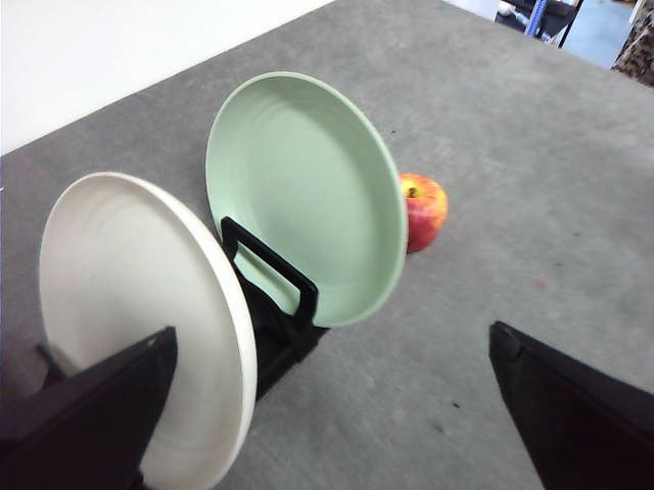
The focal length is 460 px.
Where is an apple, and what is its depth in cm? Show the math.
Position in the image: (424, 208)
Edges: (422, 175), (429, 246)
Size in pixels = √((429 - 422)² + (246 - 175)²) = 71 px
True size ≈ 7.0 cm
Depth = focal length · true size / size in pixels = 460 · 7.0 / 71 = 45.4 cm
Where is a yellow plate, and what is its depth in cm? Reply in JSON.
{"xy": [134, 295], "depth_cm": 32.0}
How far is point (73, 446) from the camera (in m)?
0.087
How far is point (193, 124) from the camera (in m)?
0.581
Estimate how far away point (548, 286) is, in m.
0.460
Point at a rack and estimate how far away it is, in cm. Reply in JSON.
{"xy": [272, 306], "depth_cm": 39.7}
